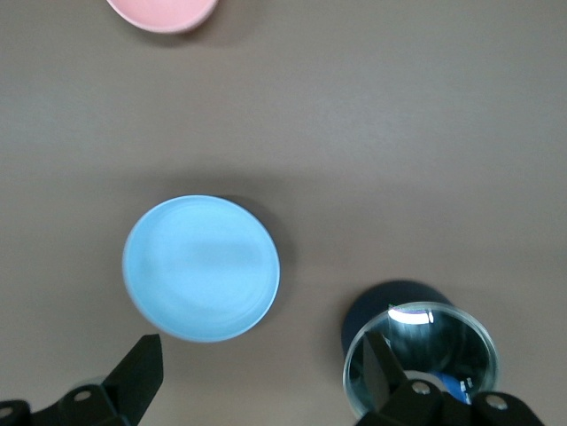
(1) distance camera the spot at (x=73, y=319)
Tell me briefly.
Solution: The estimated depth of the spot at (x=73, y=319) from the camera is 491 millimeters.
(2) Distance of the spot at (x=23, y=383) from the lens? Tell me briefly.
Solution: The range from the camera to the spot at (x=23, y=383) is 515 millimeters.
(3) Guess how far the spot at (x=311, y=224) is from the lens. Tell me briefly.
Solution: From the viewpoint of this photo, the spot at (x=311, y=224) is 444 millimeters away.
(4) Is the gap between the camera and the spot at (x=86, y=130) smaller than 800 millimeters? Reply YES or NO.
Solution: YES.
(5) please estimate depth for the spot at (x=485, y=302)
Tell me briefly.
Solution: Seen from the camera, the spot at (x=485, y=302) lies at a depth of 450 millimeters.
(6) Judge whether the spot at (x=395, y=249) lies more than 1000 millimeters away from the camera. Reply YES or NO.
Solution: NO.
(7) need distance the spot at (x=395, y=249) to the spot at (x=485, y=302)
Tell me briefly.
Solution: From the spot at (x=395, y=249) to the spot at (x=485, y=302) it is 141 millimeters.
